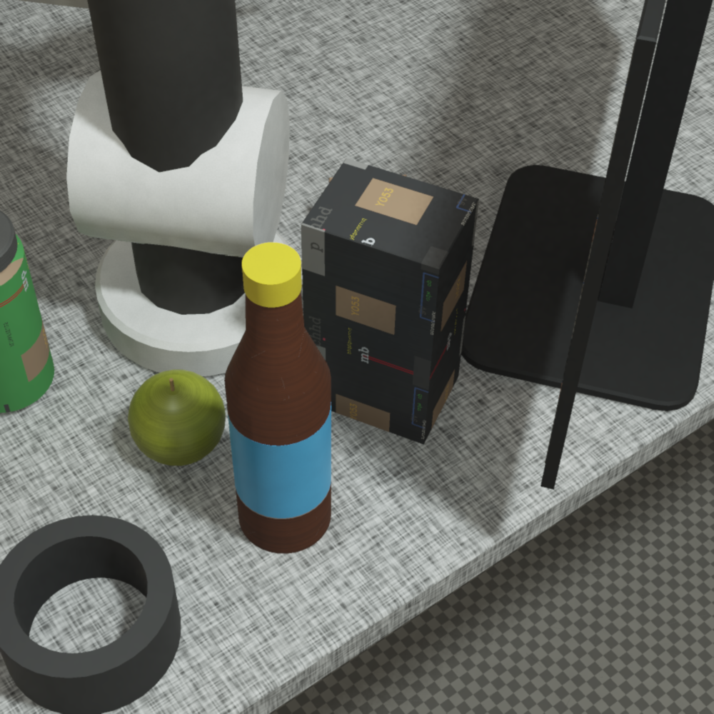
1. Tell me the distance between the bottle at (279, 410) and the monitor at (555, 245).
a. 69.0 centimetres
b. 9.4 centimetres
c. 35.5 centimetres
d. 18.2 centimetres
c.
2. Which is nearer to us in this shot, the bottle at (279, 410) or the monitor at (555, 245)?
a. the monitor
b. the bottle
b.
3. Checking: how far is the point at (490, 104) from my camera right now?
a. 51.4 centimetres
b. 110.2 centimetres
b.
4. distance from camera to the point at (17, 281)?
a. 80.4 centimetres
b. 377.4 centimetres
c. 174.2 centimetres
a.
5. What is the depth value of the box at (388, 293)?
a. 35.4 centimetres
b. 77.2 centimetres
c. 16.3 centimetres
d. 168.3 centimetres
b.
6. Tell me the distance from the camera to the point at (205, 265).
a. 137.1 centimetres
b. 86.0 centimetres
b.
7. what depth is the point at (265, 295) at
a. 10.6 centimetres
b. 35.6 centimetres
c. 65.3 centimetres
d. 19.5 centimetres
c.
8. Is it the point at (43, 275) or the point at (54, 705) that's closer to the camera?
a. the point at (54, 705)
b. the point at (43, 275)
a.
